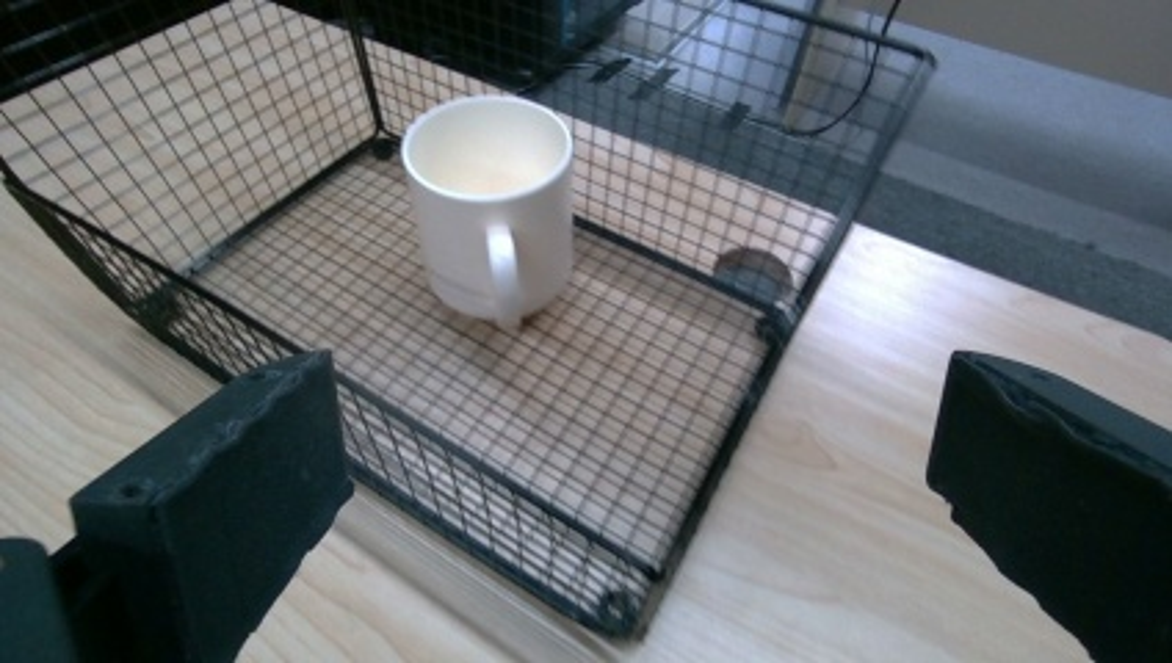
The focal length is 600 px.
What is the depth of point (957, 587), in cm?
26.3
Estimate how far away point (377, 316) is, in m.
0.340
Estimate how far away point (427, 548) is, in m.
0.266
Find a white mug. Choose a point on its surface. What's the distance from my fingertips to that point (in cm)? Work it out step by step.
Where the fingertips would meet: at (632, 366), depth ≈ 11.2 cm
White mug: at (485, 145), depth ≈ 33.0 cm
Forward = object depth − fingertip depth = 33.0 − 11.2 = 21.8 cm
Right of the fingertips ≈ -6.4 cm
Down from the fingertips ≈ -10.9 cm
Straight-line distance = √(forward² + right² + down²) = √(21.8² + (-6.4)² + (-10.9)²) = 25.2 cm
